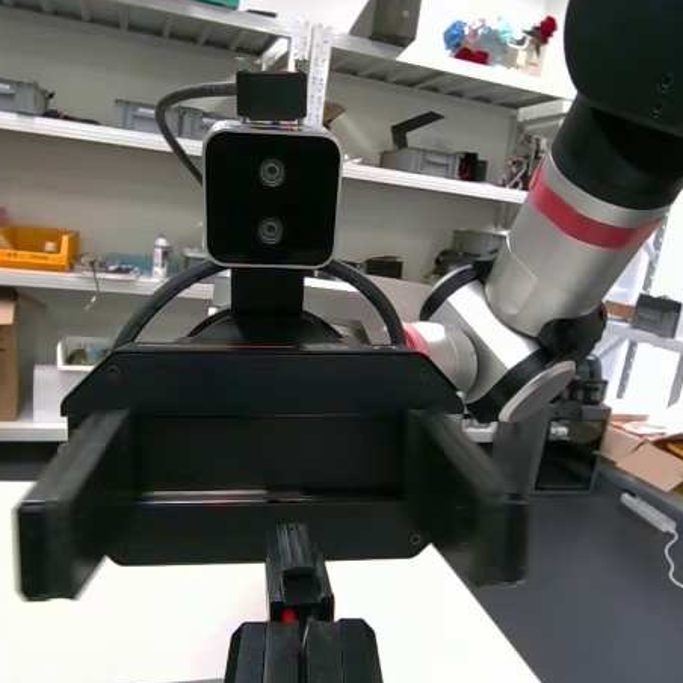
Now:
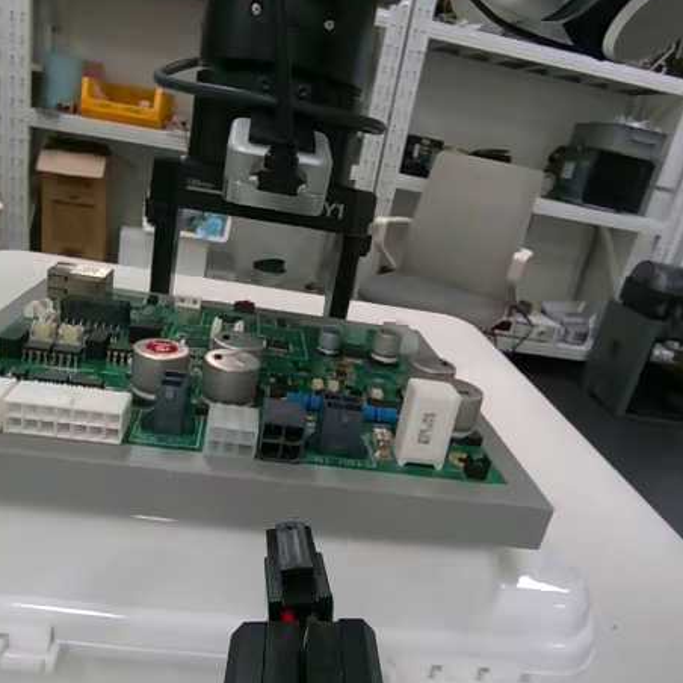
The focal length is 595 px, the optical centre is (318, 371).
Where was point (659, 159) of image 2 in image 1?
hidden
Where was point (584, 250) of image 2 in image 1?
hidden
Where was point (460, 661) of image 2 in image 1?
out of view
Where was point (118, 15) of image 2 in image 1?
[18, 165]
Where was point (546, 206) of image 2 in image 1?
hidden
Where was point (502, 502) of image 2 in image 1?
out of view
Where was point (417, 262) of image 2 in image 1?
hidden
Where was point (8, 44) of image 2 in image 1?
out of view
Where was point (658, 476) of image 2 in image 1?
[570, 553]
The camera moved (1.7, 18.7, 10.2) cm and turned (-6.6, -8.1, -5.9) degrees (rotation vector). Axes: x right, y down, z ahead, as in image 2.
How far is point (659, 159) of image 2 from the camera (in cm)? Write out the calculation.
Same point in image 1: hidden, so can't triangulate
Depth ≈ 267.4 cm
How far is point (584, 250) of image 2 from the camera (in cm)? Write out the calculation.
Same point in image 1: hidden, so can't triangulate
Depth ≈ 308.8 cm
